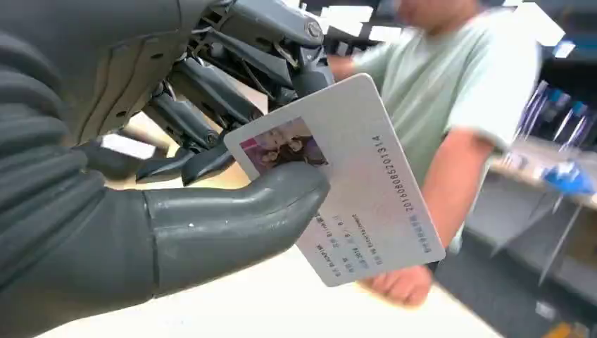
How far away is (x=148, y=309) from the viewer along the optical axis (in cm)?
40.8

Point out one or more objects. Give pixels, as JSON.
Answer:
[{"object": "card", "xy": [345, 183]}]

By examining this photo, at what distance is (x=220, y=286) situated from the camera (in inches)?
20.69
